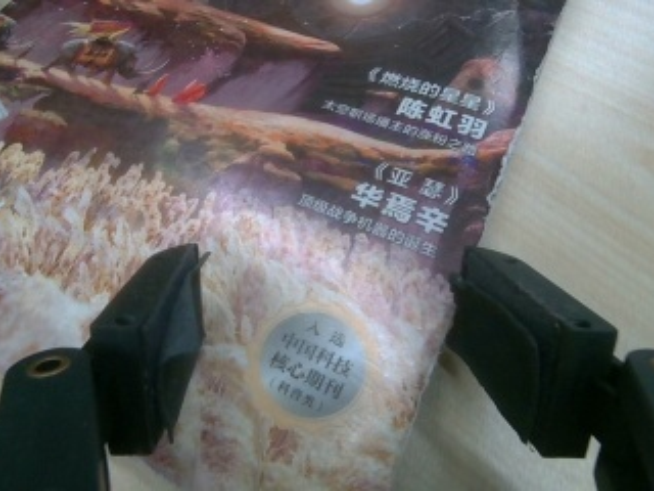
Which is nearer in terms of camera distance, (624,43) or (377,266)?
(377,266)

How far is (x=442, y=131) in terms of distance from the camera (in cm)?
11.3

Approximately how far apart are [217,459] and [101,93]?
10.8 centimetres

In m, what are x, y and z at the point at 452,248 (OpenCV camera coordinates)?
(0.026, 0.001, 0.097)

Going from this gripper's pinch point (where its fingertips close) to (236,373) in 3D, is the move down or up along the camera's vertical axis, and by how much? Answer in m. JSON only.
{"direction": "down", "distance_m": 0.018}

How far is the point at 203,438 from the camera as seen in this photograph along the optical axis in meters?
0.080

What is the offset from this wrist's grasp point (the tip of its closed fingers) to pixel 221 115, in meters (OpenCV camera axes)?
(-0.027, -0.042, 0.006)

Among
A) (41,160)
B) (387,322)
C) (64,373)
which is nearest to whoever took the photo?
(64,373)

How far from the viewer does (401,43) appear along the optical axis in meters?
0.134

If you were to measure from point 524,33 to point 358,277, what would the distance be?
0.096 metres

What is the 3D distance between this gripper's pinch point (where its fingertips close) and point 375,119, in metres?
0.041

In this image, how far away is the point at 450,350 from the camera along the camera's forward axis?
9.3cm

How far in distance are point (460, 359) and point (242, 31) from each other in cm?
11.7

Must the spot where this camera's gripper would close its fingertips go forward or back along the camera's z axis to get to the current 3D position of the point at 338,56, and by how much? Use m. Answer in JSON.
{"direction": "forward", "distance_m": 0.019}

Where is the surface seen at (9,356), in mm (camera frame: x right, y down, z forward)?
(-67, 23, 87)

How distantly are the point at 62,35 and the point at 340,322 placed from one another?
0.451 feet

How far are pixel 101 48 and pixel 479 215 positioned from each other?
128 millimetres

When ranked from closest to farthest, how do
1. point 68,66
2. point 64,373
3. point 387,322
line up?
point 64,373
point 387,322
point 68,66

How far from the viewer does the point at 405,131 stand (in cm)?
11.3

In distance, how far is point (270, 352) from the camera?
0.086 m

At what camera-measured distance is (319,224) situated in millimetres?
99

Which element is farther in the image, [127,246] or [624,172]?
[624,172]

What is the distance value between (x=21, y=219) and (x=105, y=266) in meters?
0.027

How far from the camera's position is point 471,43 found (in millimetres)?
134

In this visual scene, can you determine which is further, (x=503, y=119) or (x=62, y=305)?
(x=503, y=119)

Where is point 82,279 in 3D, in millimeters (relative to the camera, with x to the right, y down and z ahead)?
(-53, 7, 92)

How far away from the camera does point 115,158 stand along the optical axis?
11.0 cm
